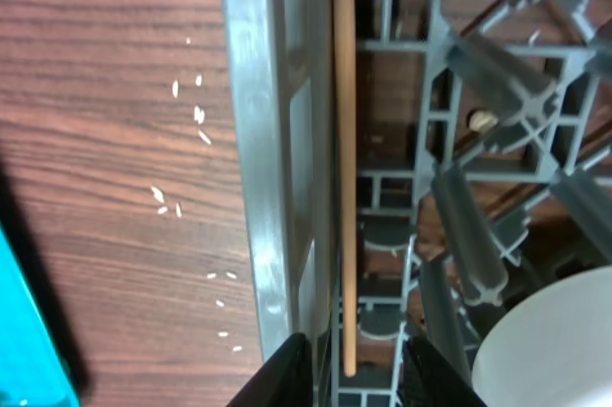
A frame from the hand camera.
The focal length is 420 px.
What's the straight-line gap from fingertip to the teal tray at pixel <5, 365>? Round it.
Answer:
The Euclidean distance from the gripper fingertips to the teal tray at pixel <5, 365> is 0.31 m.
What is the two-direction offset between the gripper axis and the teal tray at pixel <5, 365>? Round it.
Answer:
Aligning the claw with the teal tray at pixel <5, 365> in the gripper's frame takes 0.24 m to the left and 0.14 m down.
